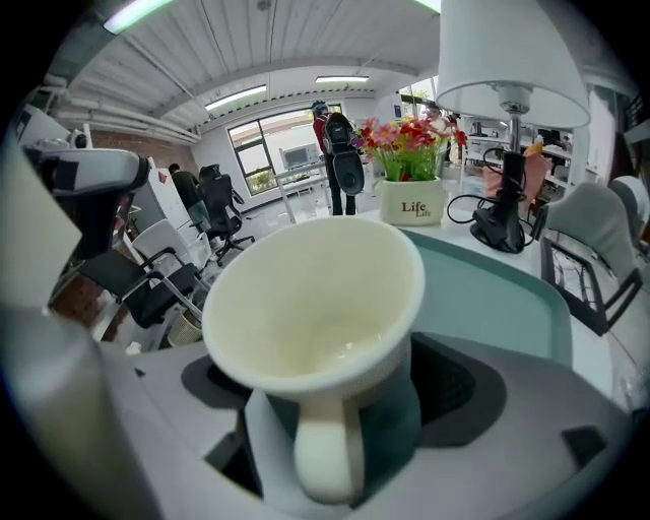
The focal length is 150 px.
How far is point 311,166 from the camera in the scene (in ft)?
5.639

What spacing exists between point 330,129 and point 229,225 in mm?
1525

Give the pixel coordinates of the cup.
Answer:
(315, 296)

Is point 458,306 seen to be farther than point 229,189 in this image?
No

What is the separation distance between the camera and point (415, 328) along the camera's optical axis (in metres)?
0.114

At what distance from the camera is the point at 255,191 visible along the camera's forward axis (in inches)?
153.32

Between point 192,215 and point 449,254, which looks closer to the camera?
point 449,254

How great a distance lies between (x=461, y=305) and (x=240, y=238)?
2685 millimetres

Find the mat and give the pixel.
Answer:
(493,296)

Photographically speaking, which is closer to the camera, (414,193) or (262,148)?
(414,193)

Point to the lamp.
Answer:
(508, 72)

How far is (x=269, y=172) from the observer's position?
3824mm

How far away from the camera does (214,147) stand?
293.5 cm

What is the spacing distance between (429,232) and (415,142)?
0.140 m

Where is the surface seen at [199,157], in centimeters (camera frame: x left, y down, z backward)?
(336.0, -266.2, -287.1)

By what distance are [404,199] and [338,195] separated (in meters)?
1.668

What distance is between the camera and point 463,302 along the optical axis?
11.7 cm

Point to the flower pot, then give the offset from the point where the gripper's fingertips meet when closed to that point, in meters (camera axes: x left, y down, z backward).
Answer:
(412, 211), offset (-0.150, -0.133, -0.127)

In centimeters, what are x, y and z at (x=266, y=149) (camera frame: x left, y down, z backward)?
(165.1, -295.9, -346.0)

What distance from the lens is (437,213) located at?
225 mm

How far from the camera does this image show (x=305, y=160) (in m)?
1.769
